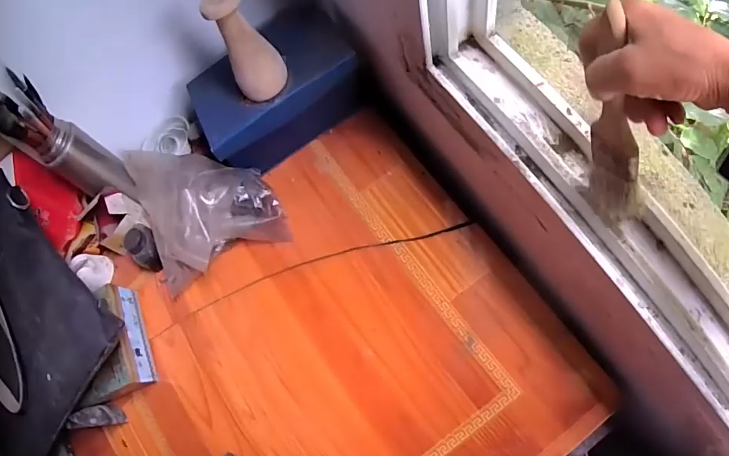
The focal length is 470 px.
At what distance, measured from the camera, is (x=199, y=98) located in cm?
55.7

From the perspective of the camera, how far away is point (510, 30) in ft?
1.555

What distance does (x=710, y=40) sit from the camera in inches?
7.67

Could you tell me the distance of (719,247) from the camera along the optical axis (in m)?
0.354

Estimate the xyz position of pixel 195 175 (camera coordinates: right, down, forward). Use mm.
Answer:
(-214, -66, 553)

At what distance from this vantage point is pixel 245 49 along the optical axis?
0.455 m

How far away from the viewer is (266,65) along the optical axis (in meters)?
0.486

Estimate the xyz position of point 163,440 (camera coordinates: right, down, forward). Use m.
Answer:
(-0.288, 0.260, 0.540)

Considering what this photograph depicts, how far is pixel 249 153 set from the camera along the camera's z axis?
569 mm

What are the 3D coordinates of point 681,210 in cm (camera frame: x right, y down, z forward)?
(29.7, -2.3, 37.2)

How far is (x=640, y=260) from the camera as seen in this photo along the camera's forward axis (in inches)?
12.86

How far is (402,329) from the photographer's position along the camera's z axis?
1.693 feet
